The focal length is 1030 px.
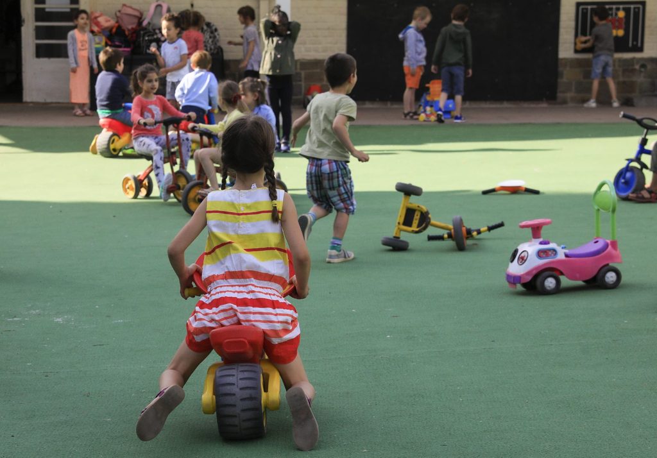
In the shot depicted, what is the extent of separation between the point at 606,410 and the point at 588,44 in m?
18.1

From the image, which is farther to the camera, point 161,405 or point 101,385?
point 101,385

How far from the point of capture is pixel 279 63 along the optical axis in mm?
13766

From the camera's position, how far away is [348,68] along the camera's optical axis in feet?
23.4

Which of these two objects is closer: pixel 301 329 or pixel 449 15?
pixel 301 329

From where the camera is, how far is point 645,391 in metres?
4.32

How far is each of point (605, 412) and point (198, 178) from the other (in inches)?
233

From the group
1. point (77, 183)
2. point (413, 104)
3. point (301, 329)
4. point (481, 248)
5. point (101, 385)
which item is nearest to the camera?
point (101, 385)

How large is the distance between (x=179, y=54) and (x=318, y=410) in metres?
11.9

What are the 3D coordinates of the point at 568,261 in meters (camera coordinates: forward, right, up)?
(6.21, 1.45, -0.20)

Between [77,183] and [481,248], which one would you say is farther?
[77,183]

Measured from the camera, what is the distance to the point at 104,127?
43.9 ft

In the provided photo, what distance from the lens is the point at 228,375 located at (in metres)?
3.69

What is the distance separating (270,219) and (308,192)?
3610mm

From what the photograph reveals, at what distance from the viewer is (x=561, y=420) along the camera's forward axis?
13.0 ft

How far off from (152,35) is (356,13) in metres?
4.19

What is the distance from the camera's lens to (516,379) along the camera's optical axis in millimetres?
4516

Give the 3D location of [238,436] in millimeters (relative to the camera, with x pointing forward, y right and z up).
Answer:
(3746, -328, -756)

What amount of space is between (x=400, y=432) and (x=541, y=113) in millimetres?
16645

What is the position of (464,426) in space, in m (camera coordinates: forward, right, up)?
(3.94, 0.52, -0.76)

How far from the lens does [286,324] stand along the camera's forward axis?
12.5 feet

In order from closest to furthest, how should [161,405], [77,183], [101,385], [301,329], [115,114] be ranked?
[161,405], [101,385], [301,329], [77,183], [115,114]

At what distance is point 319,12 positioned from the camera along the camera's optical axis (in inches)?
821
